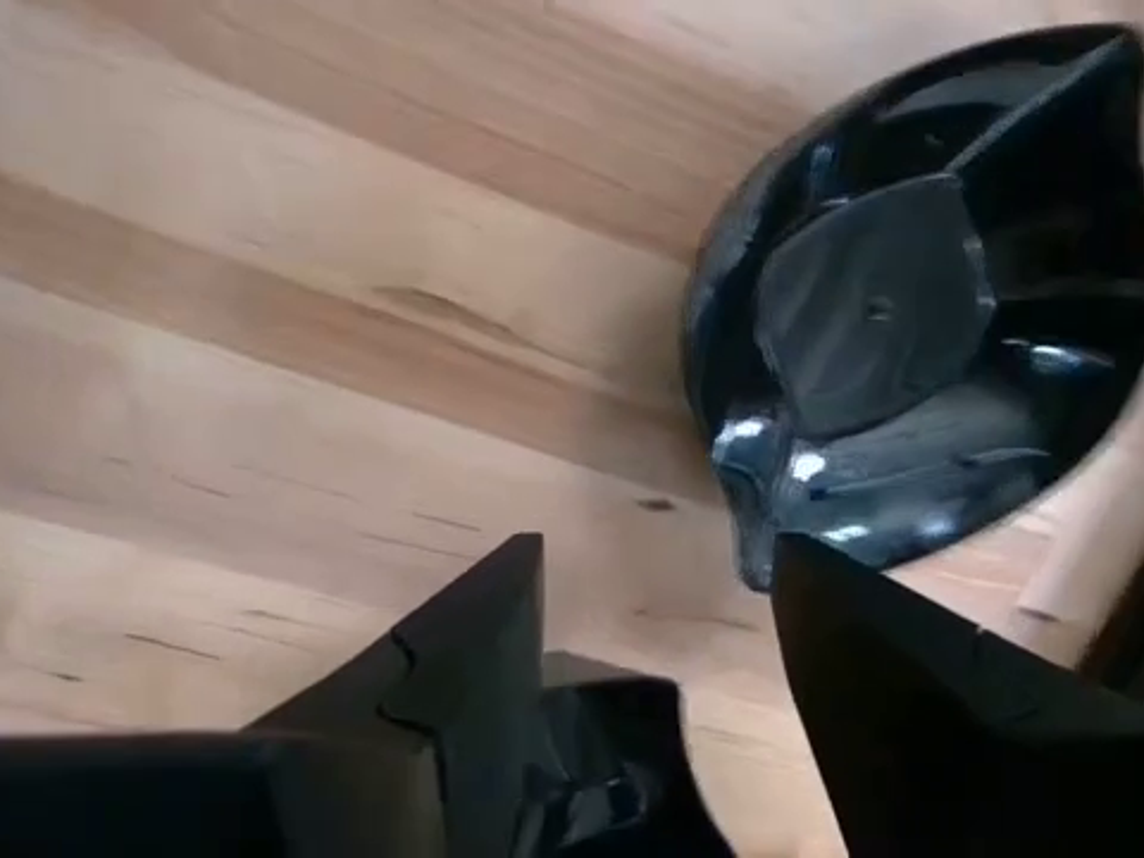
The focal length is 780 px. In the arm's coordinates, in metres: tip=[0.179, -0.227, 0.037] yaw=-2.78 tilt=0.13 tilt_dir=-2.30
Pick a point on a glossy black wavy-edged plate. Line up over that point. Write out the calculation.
Glossy black wavy-edged plate: pixel (921, 313)
Where the gripper would land: (619, 446)
Gap right in the picture ≈ 0.056 m
Gap up in the picture ≈ 0.028 m
Picture right, in the arm's axes = (cos(yaw), sin(yaw)) = (cos(-2.78), sin(-2.78)) = (-0.935, -0.354)
Picture up, in the arm's axes = (-sin(yaw), cos(yaw)) = (0.354, -0.935)
Move = gap right · picture right + gap up · picture up = 0.056 · (-0.935, -0.354) + 0.028 · (0.354, -0.935) = (-0.042, -0.046) m
New position = tip + move = (0.179, -0.227) + (-0.042, -0.046) = (0.137, -0.273) m
Distance to move = √((-0.042)² + (-0.046)²) = 0.062 m
Lined up before moving (within 0.02 m)? 0.062 ≥ 0.02, so no
